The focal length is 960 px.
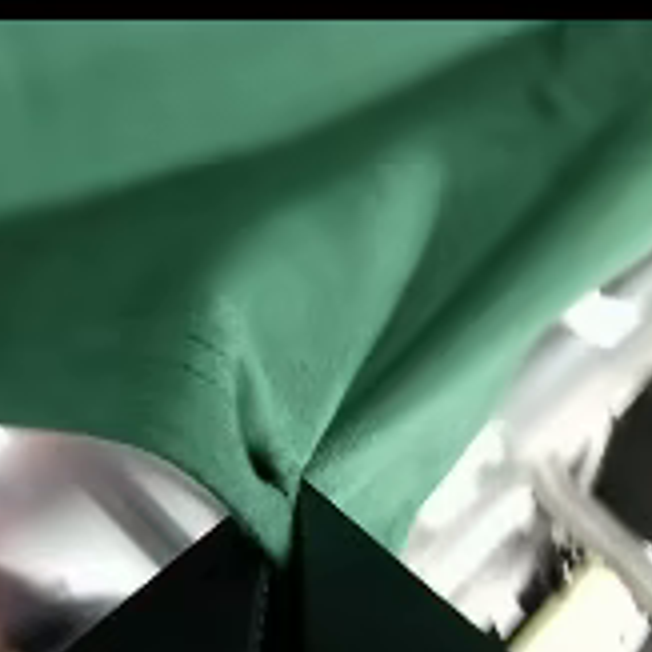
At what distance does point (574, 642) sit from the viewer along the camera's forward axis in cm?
89.5

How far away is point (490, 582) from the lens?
0.77 metres

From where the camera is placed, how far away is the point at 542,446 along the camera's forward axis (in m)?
0.71

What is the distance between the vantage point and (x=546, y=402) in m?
0.69

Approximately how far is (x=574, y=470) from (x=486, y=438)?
0.20 metres

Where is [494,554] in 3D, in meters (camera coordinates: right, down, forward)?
(0.128, 0.174, 0.732)

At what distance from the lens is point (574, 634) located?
0.89m

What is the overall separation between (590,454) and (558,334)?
183 mm

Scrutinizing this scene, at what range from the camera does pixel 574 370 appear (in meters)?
0.71

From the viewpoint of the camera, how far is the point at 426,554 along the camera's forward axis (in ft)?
1.99

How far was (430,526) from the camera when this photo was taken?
0.60 meters

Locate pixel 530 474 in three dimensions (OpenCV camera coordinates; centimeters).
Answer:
(14.7, 10.7, 69.7)

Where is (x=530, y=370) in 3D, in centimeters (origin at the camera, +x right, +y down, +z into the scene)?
(13.3, 2.9, 63.1)

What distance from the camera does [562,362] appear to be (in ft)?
2.23
